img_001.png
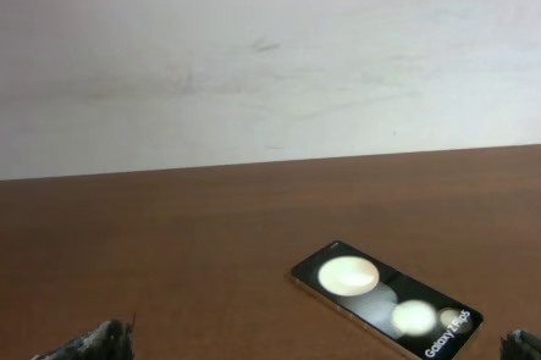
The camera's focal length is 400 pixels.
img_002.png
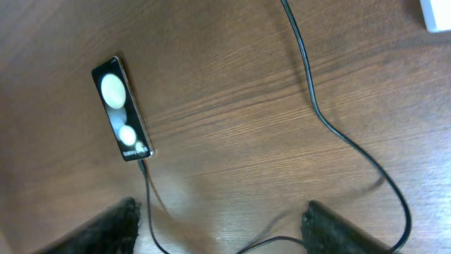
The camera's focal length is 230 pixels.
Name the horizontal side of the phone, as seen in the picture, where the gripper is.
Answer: Right.
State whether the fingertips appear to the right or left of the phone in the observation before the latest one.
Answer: Left.
